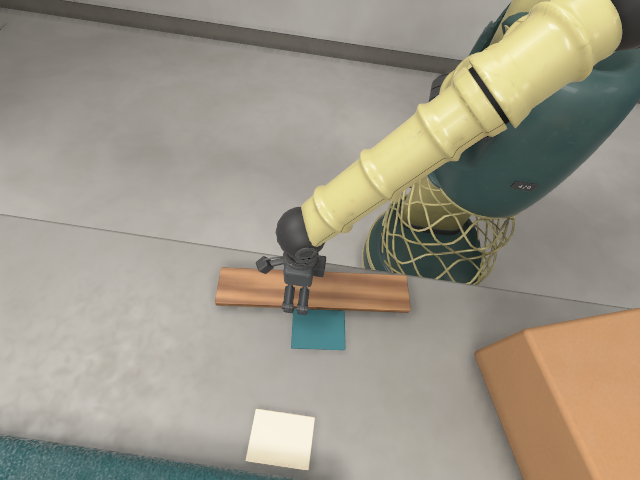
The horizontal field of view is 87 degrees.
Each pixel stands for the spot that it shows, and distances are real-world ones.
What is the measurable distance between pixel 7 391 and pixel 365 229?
4.920 feet

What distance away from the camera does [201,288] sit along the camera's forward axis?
789 millimetres

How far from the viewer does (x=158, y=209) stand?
179.9 cm

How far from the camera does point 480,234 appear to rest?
6.158 ft

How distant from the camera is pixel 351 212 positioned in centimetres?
48.0

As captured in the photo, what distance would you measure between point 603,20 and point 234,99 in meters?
2.259

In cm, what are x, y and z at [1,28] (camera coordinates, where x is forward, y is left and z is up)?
(246.4, 233.0, 154.7)

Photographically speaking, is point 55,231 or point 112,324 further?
point 55,231

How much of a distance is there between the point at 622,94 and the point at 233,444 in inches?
40.73

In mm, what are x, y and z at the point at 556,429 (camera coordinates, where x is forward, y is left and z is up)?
(546, -383, -307)

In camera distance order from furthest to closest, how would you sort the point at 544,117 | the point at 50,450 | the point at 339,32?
the point at 339,32, the point at 544,117, the point at 50,450

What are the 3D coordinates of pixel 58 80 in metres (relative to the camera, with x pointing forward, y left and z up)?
(2.239, 1.738, 1.060)

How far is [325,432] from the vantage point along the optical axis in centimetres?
66.2

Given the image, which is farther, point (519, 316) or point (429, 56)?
point (429, 56)

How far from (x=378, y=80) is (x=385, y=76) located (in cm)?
7.9

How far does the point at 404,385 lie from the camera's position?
0.717 meters

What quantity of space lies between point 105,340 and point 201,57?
2.385 m

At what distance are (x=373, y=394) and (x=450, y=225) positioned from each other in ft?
3.391

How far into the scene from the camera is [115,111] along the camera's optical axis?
2.136 meters

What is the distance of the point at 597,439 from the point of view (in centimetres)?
51.0

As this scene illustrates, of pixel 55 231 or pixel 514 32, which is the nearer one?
pixel 514 32

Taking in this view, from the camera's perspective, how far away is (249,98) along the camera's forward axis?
7.523 feet

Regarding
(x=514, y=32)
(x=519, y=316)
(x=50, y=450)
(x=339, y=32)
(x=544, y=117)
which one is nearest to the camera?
(x=514, y=32)
